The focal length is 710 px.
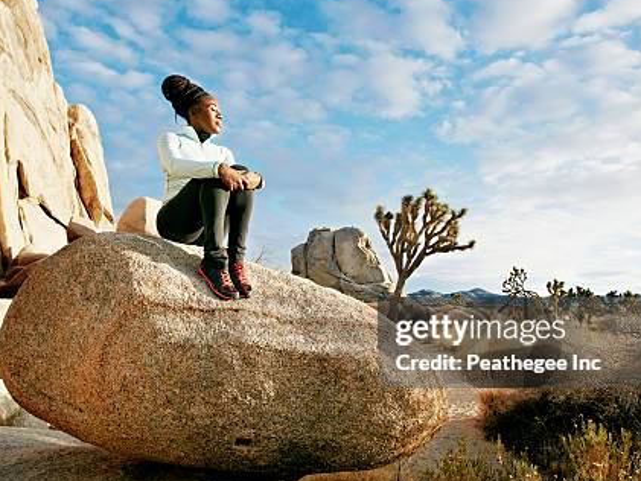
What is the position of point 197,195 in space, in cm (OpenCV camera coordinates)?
(-89, -32, 511)

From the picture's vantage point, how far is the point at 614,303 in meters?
21.2

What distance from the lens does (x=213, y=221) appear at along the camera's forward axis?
16.0ft

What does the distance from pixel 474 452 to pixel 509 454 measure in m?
0.54

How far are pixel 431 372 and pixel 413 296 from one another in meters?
23.2

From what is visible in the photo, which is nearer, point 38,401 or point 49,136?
point 38,401

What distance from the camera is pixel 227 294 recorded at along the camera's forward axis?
4.89 metres

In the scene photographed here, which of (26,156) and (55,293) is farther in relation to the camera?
(26,156)

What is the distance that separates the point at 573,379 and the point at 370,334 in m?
7.38

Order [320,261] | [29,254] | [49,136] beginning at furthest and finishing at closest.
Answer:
[320,261] → [49,136] → [29,254]

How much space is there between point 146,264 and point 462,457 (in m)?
2.99

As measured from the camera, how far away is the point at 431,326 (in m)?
6.18

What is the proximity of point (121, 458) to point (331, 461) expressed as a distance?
1.82 m

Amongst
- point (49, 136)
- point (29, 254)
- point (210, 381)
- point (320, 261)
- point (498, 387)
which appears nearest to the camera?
point (210, 381)

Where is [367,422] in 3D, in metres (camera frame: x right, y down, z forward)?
(0.33, 1.30, 5.09)

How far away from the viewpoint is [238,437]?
491 cm

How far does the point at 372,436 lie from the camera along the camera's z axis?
16.9 ft

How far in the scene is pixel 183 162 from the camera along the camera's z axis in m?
4.88

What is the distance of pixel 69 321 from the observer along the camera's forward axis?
4.85m

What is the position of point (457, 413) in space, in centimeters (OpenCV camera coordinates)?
(222, 281, 1165)

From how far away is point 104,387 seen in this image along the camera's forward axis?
472 cm

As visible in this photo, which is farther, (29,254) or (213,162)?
(29,254)

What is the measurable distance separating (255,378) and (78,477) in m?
1.74
